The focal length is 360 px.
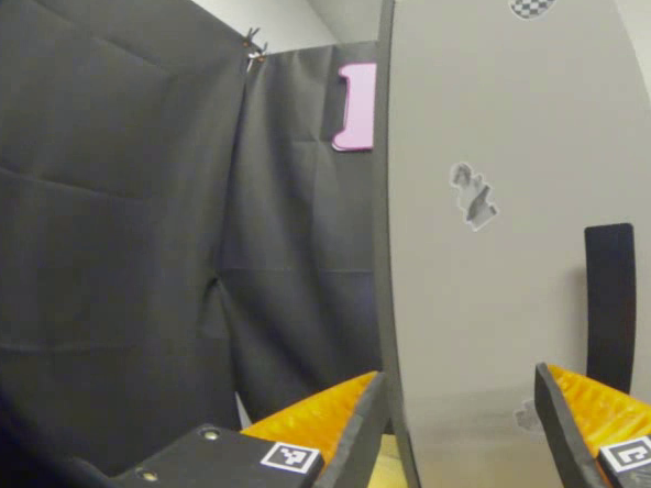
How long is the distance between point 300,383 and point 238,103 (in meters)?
0.998

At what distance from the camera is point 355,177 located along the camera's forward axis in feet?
3.068

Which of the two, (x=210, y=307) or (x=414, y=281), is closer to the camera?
(x=414, y=281)

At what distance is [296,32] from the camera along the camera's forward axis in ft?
6.856

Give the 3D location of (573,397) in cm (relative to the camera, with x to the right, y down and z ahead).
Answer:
(8.5, 7.3, 9.9)

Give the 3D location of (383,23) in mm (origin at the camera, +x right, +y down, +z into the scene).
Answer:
(49, -316, 366)

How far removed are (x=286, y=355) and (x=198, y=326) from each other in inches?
9.94

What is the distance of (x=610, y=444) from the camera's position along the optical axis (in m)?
0.062

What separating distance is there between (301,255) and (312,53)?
0.796 meters

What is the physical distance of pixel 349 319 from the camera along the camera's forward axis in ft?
2.910

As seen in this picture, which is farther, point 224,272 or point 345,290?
point 224,272

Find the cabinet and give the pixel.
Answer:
(592, 233)

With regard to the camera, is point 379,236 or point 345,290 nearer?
point 379,236

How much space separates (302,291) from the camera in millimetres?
933

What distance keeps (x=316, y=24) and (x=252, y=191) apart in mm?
2196

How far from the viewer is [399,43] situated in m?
0.348

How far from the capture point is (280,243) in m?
0.970

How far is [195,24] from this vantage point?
90.8cm
